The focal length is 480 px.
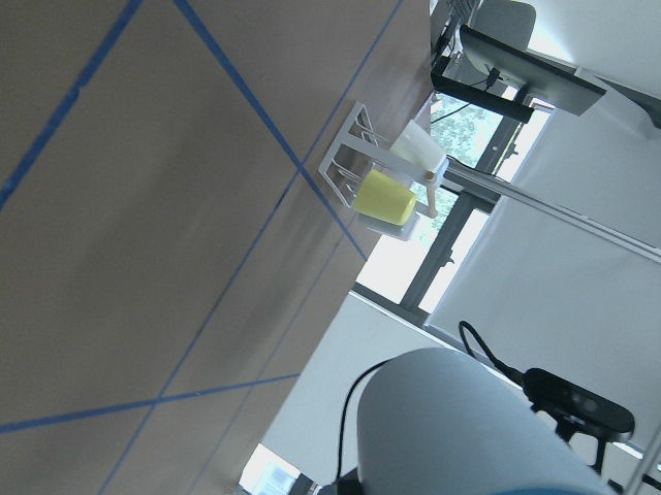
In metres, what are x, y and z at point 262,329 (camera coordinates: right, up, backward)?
(-0.131, -0.152, -0.922)

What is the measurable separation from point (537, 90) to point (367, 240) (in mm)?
562

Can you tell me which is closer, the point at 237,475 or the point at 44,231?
the point at 44,231

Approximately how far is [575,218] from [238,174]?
1135 millimetres

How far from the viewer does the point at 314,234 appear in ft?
3.024

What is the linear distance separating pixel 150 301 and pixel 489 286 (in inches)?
92.45

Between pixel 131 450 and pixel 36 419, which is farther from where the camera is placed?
pixel 131 450

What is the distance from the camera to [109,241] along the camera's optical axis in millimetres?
434

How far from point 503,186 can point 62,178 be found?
1.278 m

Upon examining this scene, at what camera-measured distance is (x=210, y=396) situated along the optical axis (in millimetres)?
850

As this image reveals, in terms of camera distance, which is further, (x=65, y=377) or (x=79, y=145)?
(x=65, y=377)

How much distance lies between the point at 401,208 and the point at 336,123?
0.555 feet

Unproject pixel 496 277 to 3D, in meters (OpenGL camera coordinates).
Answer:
(0.903, -0.151, -2.626)

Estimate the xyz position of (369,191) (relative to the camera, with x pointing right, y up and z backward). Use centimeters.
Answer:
(6.0, 9.3, -75.8)

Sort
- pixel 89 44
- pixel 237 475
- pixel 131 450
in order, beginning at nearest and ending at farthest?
1. pixel 89 44
2. pixel 131 450
3. pixel 237 475

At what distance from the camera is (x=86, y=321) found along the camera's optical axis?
458 millimetres

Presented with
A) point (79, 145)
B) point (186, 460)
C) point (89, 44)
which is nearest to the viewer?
point (89, 44)

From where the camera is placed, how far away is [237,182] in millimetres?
577

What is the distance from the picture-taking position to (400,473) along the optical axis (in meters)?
0.120

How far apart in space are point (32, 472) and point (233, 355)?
38.9cm

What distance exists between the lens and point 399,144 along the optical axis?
0.769 m

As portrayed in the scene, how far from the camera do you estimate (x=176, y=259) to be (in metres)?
0.543

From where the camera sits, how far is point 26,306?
0.384m
